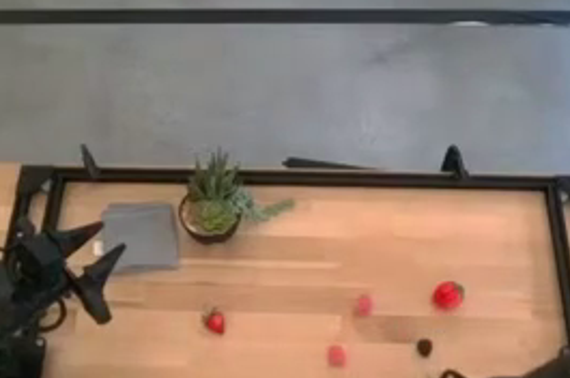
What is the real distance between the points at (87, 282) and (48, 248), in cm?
7.2
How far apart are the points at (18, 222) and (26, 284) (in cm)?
9.6
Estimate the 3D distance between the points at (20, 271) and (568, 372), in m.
0.67
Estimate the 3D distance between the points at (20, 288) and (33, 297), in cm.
2.2
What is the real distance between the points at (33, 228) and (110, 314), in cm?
15.7
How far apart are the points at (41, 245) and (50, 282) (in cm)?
5.2
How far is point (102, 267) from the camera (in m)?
0.92
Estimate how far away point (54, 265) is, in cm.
86.2
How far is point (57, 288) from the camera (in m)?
0.89
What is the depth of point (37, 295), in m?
0.88
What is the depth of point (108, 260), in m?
0.93
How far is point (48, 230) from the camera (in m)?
0.93
